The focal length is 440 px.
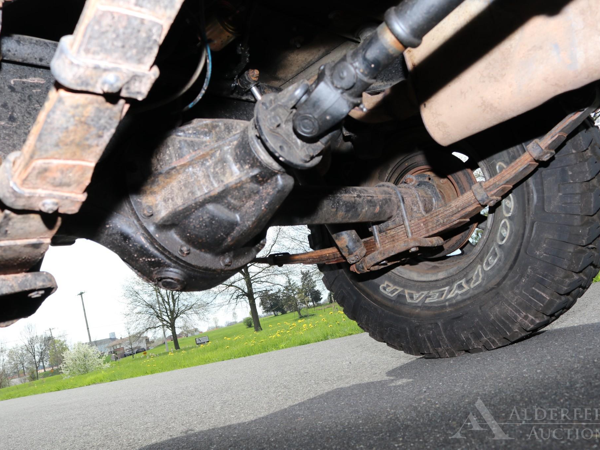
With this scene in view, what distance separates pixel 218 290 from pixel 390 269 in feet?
50.9

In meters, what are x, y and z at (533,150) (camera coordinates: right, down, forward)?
(0.77, -0.25, 1.46)

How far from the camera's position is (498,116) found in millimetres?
1186

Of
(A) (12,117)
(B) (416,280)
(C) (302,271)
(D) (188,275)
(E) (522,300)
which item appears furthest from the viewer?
(C) (302,271)

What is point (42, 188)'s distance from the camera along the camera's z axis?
31.8 inches

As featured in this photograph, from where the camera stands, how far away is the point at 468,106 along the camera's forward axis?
1.21 meters

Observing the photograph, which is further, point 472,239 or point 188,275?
point 472,239

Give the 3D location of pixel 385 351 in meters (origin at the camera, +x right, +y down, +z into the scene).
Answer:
(0.57, 0.85, 2.98)

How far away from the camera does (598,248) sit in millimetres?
1635

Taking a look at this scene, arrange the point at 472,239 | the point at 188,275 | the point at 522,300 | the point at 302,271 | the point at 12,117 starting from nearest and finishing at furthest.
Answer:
the point at 12,117, the point at 188,275, the point at 522,300, the point at 472,239, the point at 302,271

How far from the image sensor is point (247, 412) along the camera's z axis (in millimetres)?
2047

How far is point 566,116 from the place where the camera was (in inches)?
56.7

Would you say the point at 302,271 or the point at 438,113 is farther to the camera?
the point at 302,271

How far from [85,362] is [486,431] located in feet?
52.3

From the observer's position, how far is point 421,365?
2063 mm

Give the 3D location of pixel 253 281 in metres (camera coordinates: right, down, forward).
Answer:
(-1.78, 2.15, 16.63)

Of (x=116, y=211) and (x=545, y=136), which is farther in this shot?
(x=545, y=136)

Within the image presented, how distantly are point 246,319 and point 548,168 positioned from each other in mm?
27644

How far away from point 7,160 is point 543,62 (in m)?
1.17

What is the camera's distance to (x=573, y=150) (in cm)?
157

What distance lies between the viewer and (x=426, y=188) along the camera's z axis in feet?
6.45

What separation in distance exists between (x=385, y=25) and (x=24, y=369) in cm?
4922

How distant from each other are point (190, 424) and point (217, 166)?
4.83 ft
